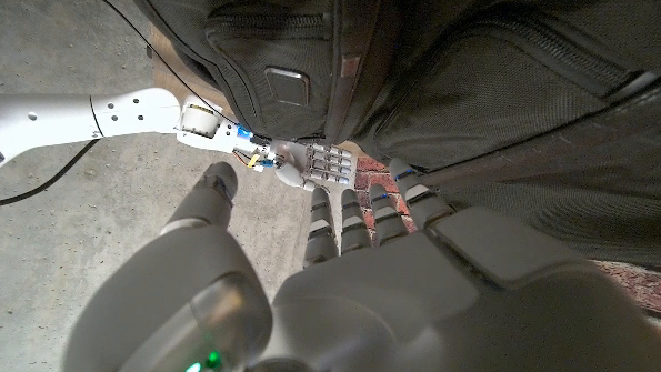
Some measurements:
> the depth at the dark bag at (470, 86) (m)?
0.168 metres
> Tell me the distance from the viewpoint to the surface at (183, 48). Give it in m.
0.168 metres
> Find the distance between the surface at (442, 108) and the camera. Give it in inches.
7.7 inches
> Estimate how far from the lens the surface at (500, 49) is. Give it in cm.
14.0 centimetres
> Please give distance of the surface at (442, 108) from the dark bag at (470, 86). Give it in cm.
2.8 centimetres
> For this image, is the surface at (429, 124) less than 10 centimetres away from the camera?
no
